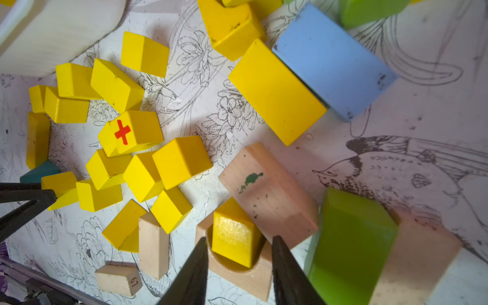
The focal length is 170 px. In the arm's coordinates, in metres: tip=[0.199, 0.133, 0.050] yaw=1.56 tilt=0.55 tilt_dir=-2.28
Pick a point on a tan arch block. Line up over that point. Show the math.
Tan arch block: at (243, 282)
Going straight down, the gripper lands at: (250, 232)
Gap right in the picture ≈ -0.005 m
Gap up in the picture ≈ -0.036 m
Picture right, in the arm's axes = (cos(yaw), sin(yaw)) = (cos(1.56), sin(1.56)) = (0.011, 1.000)
Picture up, in the arm's axes = (-sin(yaw), cos(yaw)) = (-1.000, 0.011)
Move = gap right × picture right + gap up × picture up = -0.005 × (0.011, 1.000) + (-0.036) × (-1.000, 0.011) = (0.036, -0.005) m
Target = tip + move = (0.199, 0.133) + (0.036, -0.005) = (0.235, 0.128) m
Length of the move = √(0.036² + (-0.005)²) = 0.036 m
Lined up before moving (within 0.02 m)? 0.036 ≥ 0.02, so no
